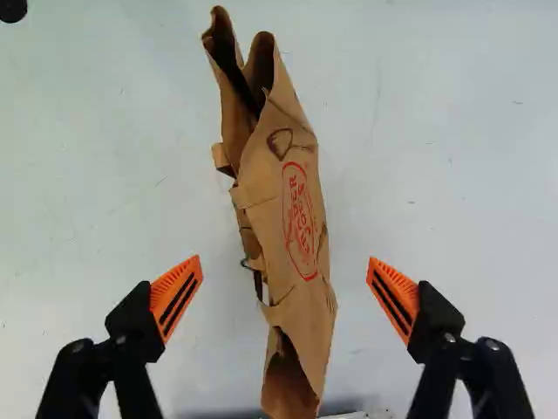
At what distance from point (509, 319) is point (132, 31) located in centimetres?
120.8

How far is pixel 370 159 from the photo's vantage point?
0.507 meters

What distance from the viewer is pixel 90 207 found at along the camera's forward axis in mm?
446

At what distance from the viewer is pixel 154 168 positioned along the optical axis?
0.456 meters

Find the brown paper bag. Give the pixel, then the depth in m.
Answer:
(283,174), 0.251 m

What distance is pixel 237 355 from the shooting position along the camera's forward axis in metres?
0.503

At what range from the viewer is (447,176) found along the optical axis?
0.531 m

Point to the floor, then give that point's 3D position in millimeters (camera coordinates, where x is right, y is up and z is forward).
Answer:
(437, 158), at (382, 149, 525)

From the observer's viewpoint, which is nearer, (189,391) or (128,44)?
(128,44)

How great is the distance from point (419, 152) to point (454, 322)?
522 mm

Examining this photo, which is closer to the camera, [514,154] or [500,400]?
[500,400]

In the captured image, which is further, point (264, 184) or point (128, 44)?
point (128, 44)

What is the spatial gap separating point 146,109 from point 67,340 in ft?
1.793

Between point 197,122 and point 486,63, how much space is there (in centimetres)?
74.5

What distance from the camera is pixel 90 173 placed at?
17.40 inches

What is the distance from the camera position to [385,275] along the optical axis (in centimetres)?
15.1

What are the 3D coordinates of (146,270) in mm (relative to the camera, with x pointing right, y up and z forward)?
(-313, -119, 467)

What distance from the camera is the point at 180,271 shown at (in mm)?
152

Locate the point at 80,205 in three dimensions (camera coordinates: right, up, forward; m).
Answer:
(-0.443, 0.025, 0.444)
